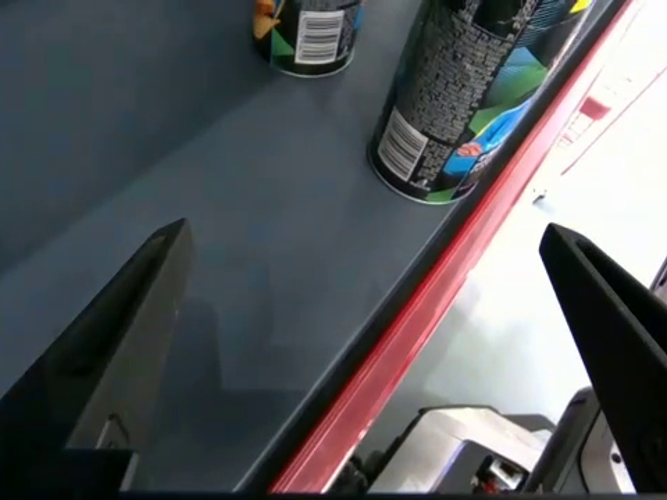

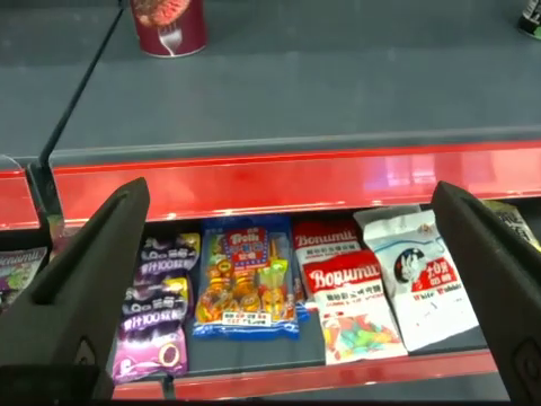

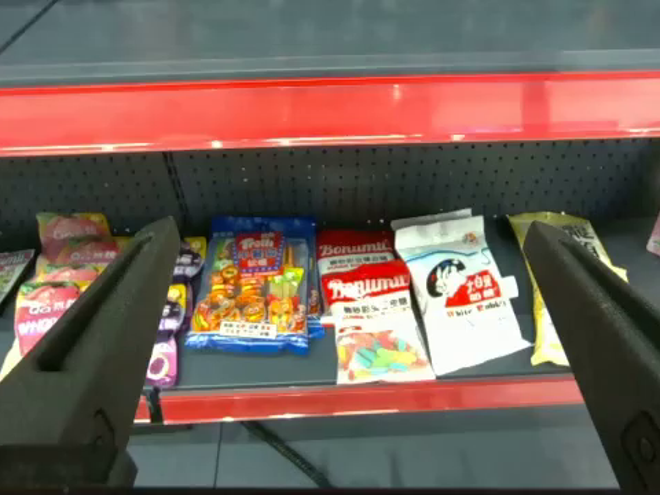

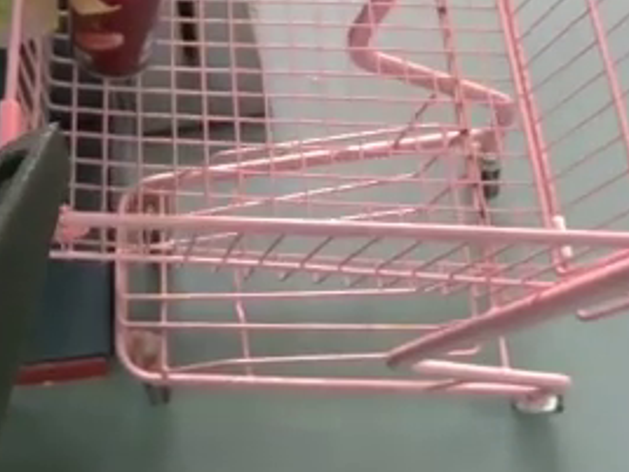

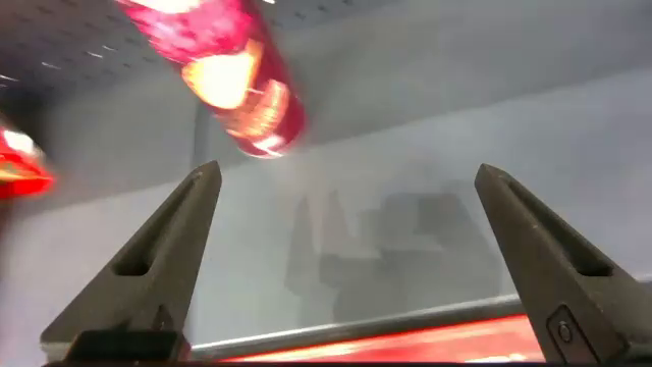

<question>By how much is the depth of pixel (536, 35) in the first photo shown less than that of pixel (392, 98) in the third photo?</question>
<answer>10.8 centimeters</answer>
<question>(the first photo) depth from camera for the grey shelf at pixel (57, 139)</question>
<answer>23.8 centimeters</answer>
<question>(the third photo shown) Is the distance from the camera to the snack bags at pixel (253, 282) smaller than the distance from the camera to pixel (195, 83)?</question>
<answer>no</answer>
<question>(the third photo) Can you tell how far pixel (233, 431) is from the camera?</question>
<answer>91.8 centimeters</answer>
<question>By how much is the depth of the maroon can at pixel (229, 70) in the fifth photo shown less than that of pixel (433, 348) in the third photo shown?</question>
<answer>39.2 centimeters</answer>
